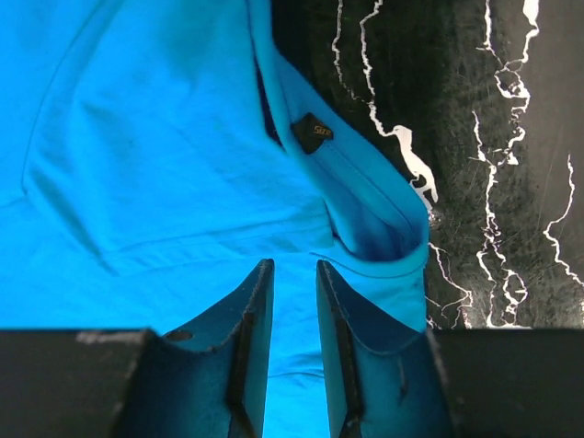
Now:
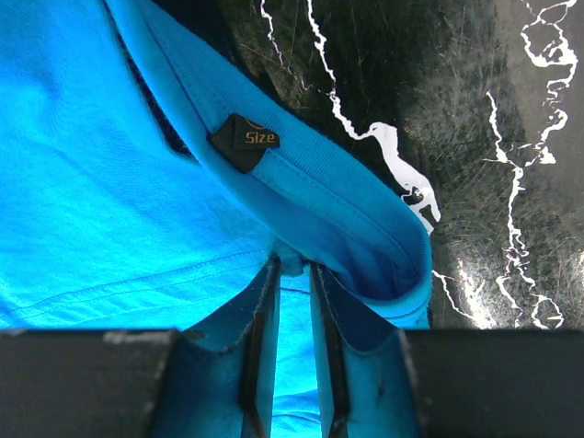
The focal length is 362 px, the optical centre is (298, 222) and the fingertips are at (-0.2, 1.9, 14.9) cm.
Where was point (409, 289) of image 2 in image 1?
[410, 254]
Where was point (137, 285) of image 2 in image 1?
[205, 239]
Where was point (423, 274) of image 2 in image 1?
[422, 244]
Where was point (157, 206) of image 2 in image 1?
[239, 176]
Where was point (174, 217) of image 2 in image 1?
[249, 186]
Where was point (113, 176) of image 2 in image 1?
[215, 150]
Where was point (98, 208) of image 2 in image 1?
[196, 173]
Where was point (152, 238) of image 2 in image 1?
[228, 201]
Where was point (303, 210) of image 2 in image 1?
[342, 186]
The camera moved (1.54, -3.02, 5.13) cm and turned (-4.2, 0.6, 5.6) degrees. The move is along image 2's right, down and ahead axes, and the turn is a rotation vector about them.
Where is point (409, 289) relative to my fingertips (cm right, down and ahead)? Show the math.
In image 1: (410, 254)
Lens distortion: small
Corrected for the turn = (410, 254) rotated by (4.2, -0.6, -5.6) degrees = (407, 217)
Parallax in y = 217 - 289 = -72 px
Pixels from centre = 217 - 222 = -5 px
Depth = (focal length * move down - pixels from centre * move ahead) / parallax = (362 * (-3.02) - (-5) * 5.13) / (-72) = (-1093.24 - (-25.65)) / (-72) = -1067.59 / (-72) = 14.8 cm
Right of the camera = (x - centre x) * depth / focal length = (409 - 298) * 14.8 / 362 = 4.5 cm
Down from the camera = (y - centre y) * depth / focal length = (289 - 222) * 14.8 / 362 = 2.7 cm
From the fingertips = (right, down, depth) - fingertips = (4.5, 2.7, 14.8) - (-0.2, 1.9, 14.9) = (4.7, 0.8, -0.1) cm
Would closing now pinch that exact spot? maybe
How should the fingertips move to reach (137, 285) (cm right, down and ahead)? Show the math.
In image 1: (205, 239)
Lens distortion: small
Corrected for the turn = (205, 239) rotated by (4.2, -0.6, -5.6) degrees = (202, 222)
Parallax in x = 202 - 137 = 65 px
Pixels from centre = 202 - 298 = -96 px
Depth = (focal length * move right - pixels from centre * move ahead) / parallax = (362 * 1.54 - (-96) * 5.13) / 65 = (557.48 - (-492.48)) / 65 = 1049.96 / 65 = 16.2 cm
Right of the camera = (x - centre x) * depth / focal length = (137 - 298) * 16.2 / 362 = -7.2 cm
Down from the camera = (y - centre y) * depth / focal length = (285 - 222) * 16.2 / 362 = 2.8 cm
From the fingertips = (right, down, depth) - fingertips = (-7.2, 2.8, 16.2) - (-0.2, 1.9, 14.9) = (-7.0, 0.9, 1.3) cm
Would closing now pinch that exact spot? no
